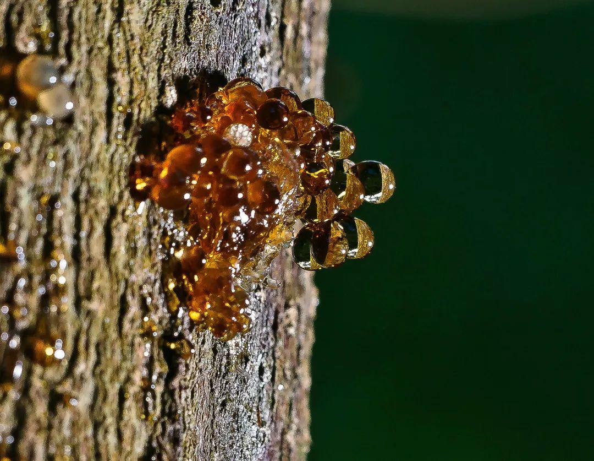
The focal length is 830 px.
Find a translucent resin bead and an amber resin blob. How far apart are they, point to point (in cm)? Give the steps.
Translucent resin bead: pixel (375, 180), depth ~ 7.8 cm
Amber resin blob: pixel (252, 195), depth ~ 6.8 cm
Offset across the image ~ 1.1 cm
Depth offset = 7.8 - 6.8 = 1.0 cm
Straight-line distance = sqrt(offset across the image**2 + depth offset**2) = sqrt(1.1**2 + 1.0**2) = 1.5 cm
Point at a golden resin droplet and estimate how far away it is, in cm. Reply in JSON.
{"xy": [329, 244], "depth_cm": 7.6}
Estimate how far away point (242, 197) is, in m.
0.067
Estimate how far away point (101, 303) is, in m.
0.064
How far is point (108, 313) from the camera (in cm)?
6.5
